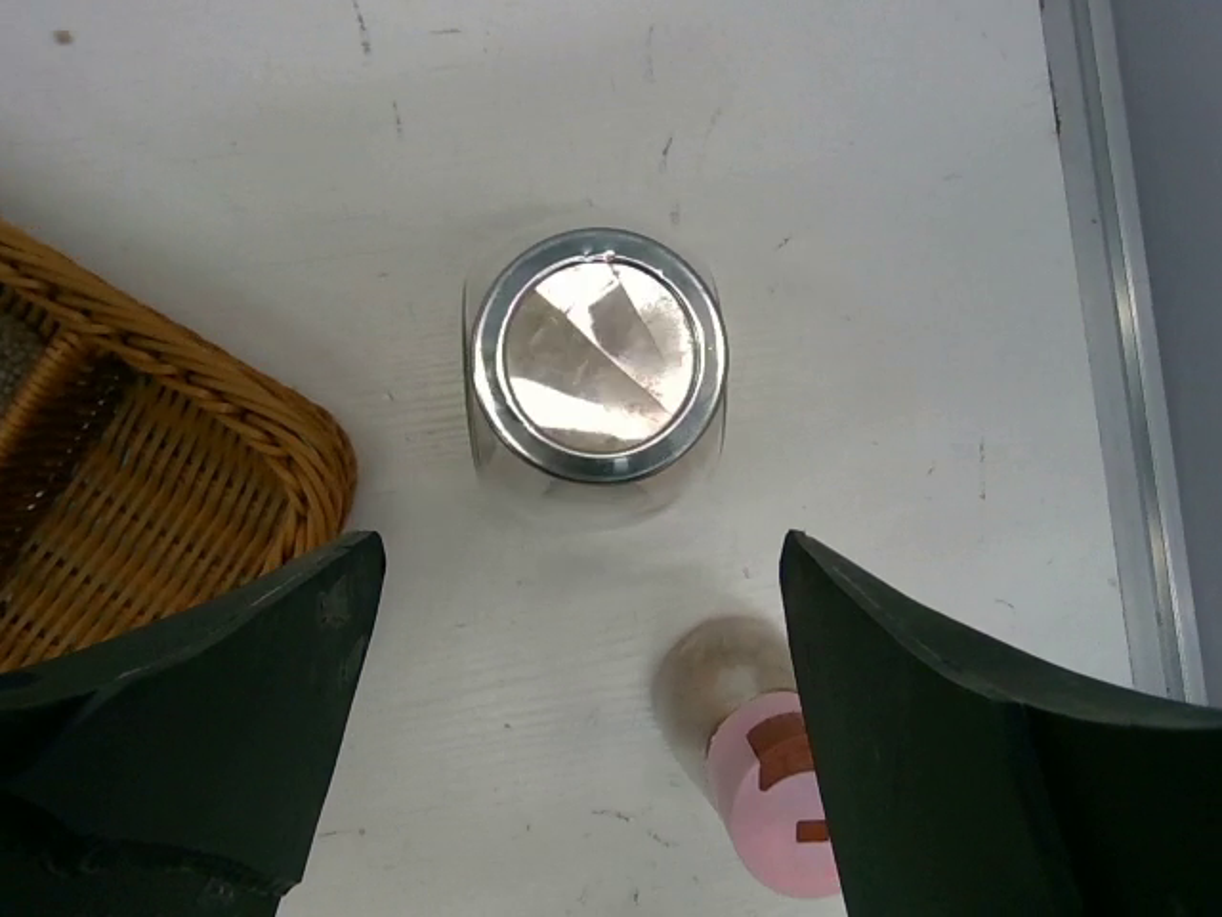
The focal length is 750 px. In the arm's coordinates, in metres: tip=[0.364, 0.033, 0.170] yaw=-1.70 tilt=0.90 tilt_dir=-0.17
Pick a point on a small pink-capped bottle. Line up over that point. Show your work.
Small pink-capped bottle: at (783, 791)
Going straight down, the gripper lands at: (576, 515)
Gap right in the image ~ 0.056 m
Gap up in the image ~ -0.068 m
Image right, in the arm's axes = (cos(yaw), sin(yaw)) = (cos(-1.70), sin(-1.70)) = (-0.129, -0.992)
Image up, in the arm's axes = (-sin(yaw), cos(yaw)) = (0.992, -0.129)
Move = gap right * image right + gap up * image up = 0.056 * (-0.129, -0.992) + (-0.068) * (0.992, -0.129) = (-0.075, -0.047) m
New position = tip + move = (0.364, 0.033) + (-0.075, -0.047) = (0.289, -0.014) m
Length of the move = sqrt((-0.075)**2 + (-0.047)**2) = 0.089 m
Lined up to begin with (within 0.02 m)? 0.089 >= 0.02, so no
